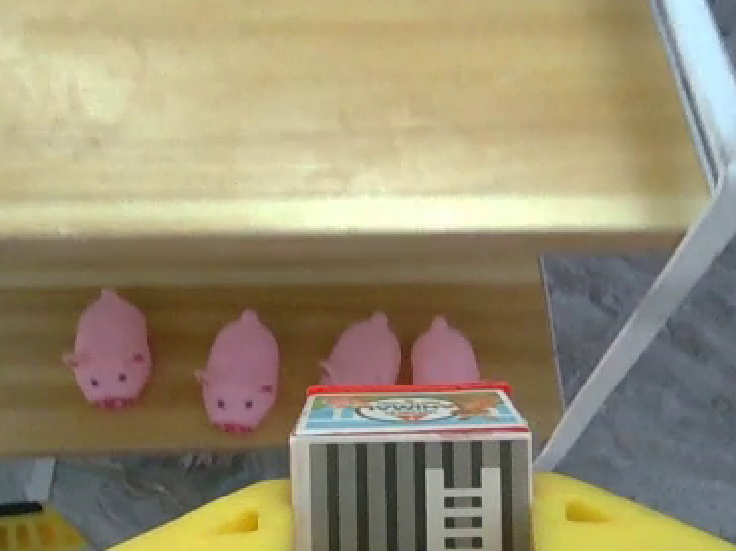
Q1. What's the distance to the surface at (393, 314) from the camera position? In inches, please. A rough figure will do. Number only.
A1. 15

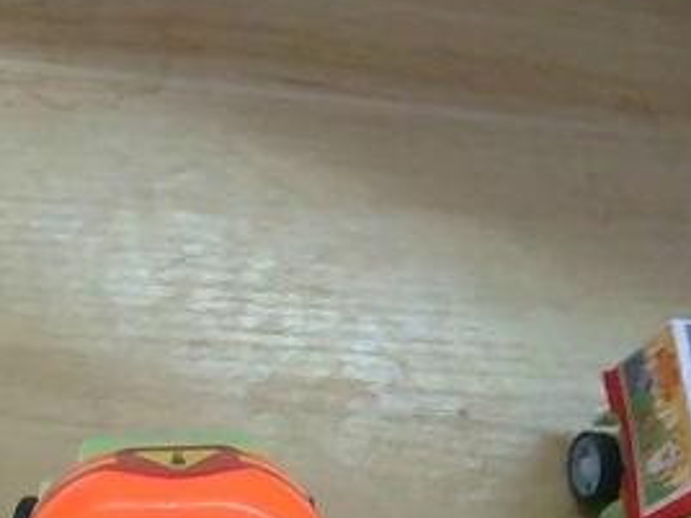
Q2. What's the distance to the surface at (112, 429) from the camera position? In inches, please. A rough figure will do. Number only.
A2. 7

